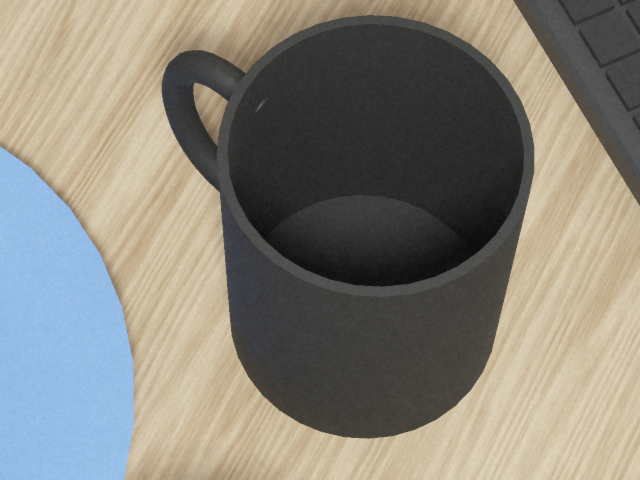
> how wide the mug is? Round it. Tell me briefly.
roughly 10 cm
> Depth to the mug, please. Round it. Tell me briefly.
Maybe 66 cm.
